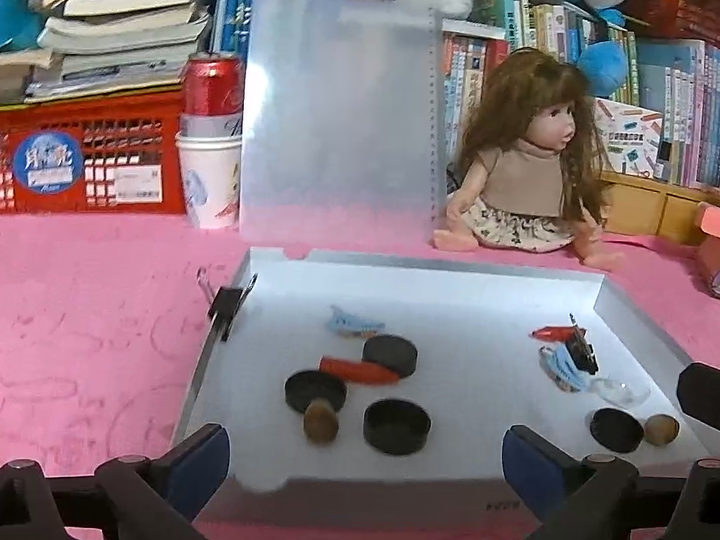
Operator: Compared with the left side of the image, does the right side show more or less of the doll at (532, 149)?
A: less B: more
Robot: B: more
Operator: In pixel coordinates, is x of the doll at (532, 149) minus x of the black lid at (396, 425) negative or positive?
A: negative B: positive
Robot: B: positive
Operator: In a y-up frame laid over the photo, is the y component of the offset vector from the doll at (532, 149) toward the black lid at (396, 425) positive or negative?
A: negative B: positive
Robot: A: negative
